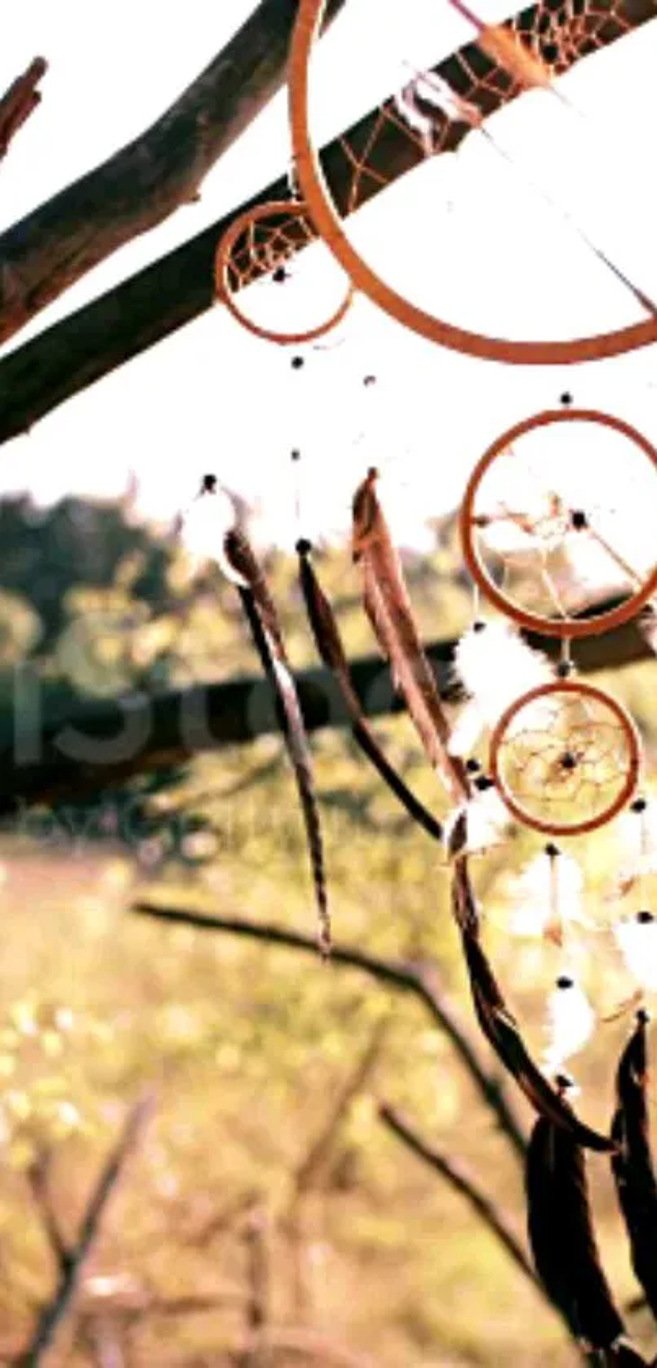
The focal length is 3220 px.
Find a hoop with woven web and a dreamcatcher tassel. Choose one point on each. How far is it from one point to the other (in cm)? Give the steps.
Hoop with woven web: pixel (566, 759), depth ≈ 112.2 cm
Dreamcatcher tassel: pixel (274, 670), depth ≈ 119.2 cm
Difference across the image ≈ 10.7 cm
Depth difference = 119.2 − 112.2 = 7.0 cm
Total distance = √(difference across the image² + depth difference²) = √(10.7² + 7.0²) = 12.8 cm
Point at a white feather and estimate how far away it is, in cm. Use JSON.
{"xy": [498, 680], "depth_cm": 112.6}
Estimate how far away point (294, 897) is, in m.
3.385
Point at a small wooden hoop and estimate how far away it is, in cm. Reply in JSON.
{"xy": [628, 778], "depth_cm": 109.1}
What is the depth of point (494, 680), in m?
1.127
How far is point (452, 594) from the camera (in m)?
3.334
